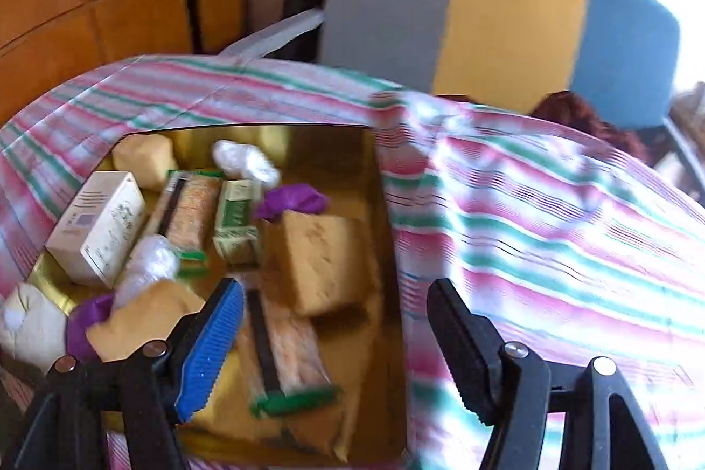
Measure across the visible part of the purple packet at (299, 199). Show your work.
True size ≈ 5.2 cm
Edge pixels: (258, 205), (324, 196)
Size in the image = √((324 - 258)² + (205 - 196)²) = 67 px
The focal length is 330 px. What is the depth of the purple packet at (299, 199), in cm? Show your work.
Depth = focal length × true size / size in the image = 330 × 5.2 / 67 = 25.6 cm
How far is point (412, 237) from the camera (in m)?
0.27
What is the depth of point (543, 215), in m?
0.30
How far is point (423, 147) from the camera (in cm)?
33.7
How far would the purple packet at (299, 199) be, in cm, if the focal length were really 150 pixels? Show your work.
Depth = focal length × true size / size in the image = 150 × 5.2 / 67 = 11.6 cm
